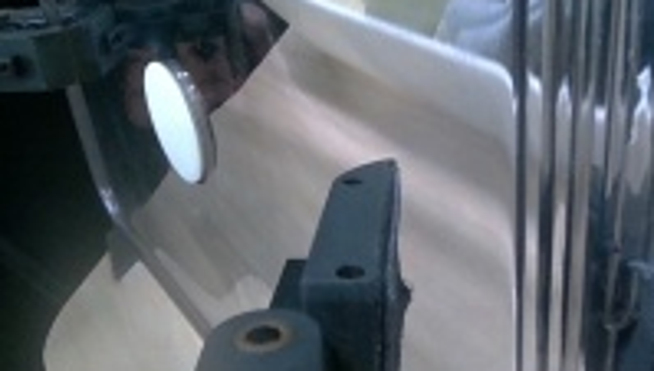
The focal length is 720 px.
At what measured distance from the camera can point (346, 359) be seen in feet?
0.252

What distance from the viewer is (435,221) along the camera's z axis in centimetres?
26.1

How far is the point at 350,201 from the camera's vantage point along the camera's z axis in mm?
94

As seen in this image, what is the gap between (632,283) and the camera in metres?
0.074

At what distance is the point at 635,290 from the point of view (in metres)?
0.073

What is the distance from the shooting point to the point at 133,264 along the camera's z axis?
15.64 inches

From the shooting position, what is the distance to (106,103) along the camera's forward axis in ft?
1.060

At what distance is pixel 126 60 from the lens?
12.45 inches

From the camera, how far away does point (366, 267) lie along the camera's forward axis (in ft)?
0.256
